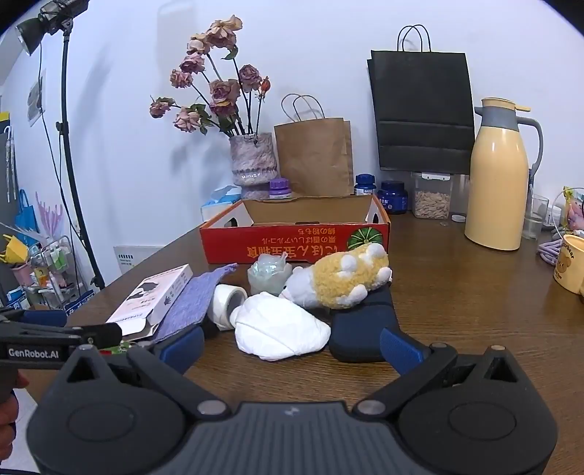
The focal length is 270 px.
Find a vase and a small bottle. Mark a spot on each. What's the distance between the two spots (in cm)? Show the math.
Vase: pixel (254, 165), depth ≈ 69.9 cm
Small bottle: pixel (365, 182), depth ≈ 69.3 cm
Difference in the image plane ≈ 30.5 cm
Depth difference = 69.9 - 69.3 = 0.6 cm
Total distance = √(difference in the image plane² + depth difference²) = √(30.5² + 0.6²) = 30.5 cm
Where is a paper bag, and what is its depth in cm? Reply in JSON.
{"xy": [315, 149], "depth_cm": 68.0}
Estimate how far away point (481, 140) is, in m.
0.401
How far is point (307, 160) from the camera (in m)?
0.700
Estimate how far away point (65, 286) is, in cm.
133.1
